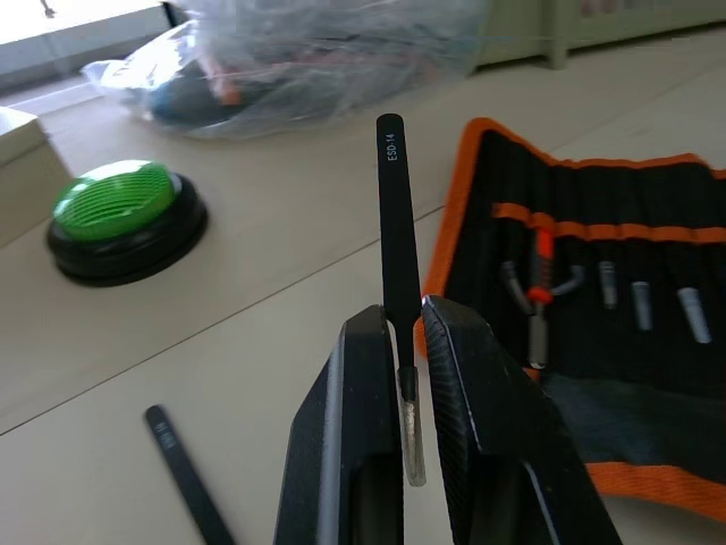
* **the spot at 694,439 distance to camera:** 13.7 cm
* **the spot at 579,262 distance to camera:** 20.2 cm
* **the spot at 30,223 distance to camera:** 26.4 cm
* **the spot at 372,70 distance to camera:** 31.4 cm
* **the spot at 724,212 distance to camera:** 21.5 cm
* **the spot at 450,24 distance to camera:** 32.8 cm
